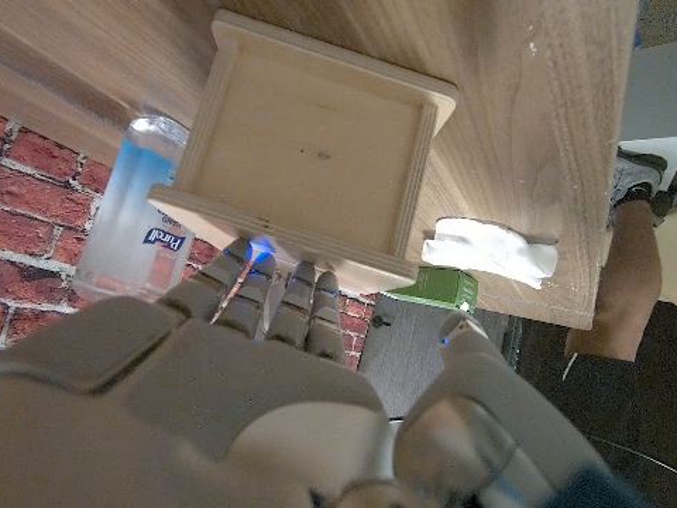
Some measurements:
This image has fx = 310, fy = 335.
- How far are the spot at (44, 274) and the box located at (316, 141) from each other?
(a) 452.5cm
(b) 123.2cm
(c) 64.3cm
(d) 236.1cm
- (c)
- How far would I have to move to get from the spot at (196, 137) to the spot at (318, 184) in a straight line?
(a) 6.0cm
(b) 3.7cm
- (a)
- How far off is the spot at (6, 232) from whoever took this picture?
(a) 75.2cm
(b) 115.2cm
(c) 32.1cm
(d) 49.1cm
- (d)
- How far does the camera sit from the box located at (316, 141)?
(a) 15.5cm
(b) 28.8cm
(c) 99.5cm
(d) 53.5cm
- (a)
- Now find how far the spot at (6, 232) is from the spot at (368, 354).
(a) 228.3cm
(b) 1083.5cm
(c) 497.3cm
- (a)
